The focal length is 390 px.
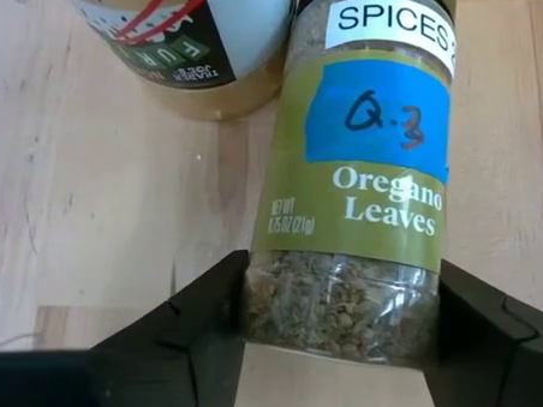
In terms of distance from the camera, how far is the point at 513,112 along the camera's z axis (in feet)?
0.414

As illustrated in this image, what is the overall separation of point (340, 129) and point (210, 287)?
0.139 feet

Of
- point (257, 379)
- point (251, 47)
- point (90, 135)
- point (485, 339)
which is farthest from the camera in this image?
point (90, 135)

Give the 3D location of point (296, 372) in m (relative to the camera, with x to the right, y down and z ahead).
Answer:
(0.008, 0.052, 0.119)

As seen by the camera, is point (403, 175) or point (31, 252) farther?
point (31, 252)

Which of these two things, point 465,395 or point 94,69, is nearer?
point 465,395

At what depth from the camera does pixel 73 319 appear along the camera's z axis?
0.129m

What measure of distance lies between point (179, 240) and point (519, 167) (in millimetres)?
114

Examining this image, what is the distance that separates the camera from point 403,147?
7.9cm

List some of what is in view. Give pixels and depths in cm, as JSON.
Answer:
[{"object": "red-and-white label", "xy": [183, 51], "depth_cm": 9.4}, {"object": "oregano jar", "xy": [363, 196], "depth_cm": 7.7}]

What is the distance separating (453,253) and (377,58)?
6.9cm

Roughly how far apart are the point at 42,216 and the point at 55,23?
73 millimetres

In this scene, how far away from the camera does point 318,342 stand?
72mm

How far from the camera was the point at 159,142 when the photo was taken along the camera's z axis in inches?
5.40

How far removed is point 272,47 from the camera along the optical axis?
0.106m

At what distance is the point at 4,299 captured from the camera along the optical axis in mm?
133

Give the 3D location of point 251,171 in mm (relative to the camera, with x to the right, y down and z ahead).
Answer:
(-6, -11, 132)

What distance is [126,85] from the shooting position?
0.143 m
